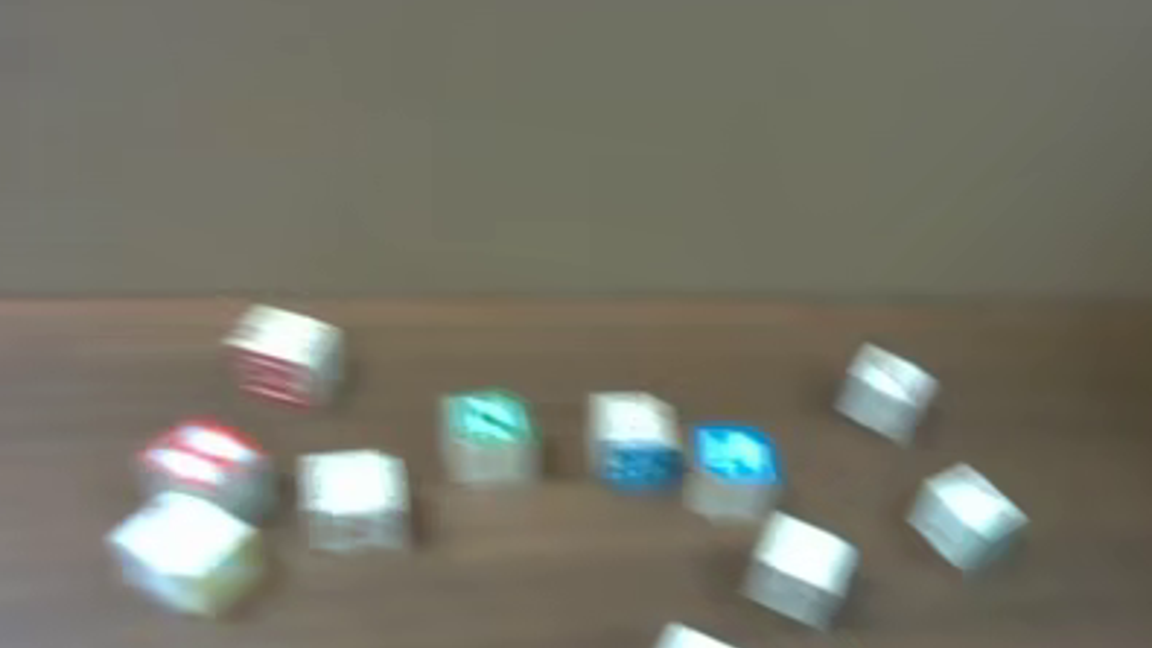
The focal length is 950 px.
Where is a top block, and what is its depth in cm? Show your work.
Position in the image: (284, 345)
Endpoints: (272, 399), (296, 315)
Size in pixels = √((296 - 272)² + (399 - 315)²) = 87 px
True size ≈ 4.1 cm
Depth = focal length × true size / size in pixels = 950 × 4.1 / 87 = 44.8 cm
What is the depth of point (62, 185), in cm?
43.3
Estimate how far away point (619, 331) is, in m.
0.53
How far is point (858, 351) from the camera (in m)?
0.55
